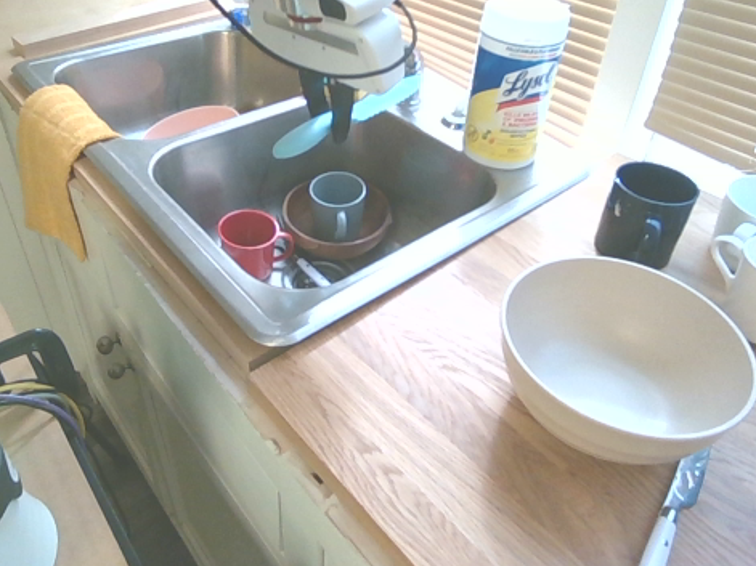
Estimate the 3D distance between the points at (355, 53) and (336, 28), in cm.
3.2
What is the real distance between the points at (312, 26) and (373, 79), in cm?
8.8
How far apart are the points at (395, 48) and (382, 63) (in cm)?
1.9
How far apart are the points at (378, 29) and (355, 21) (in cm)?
2.2
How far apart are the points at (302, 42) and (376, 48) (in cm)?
11.1
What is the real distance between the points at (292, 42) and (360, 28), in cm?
12.1
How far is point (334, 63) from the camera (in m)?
0.638
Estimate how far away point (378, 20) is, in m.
0.570
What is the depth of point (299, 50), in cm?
67.1
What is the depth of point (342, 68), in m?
0.633
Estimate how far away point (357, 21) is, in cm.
56.7
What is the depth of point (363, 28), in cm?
56.7
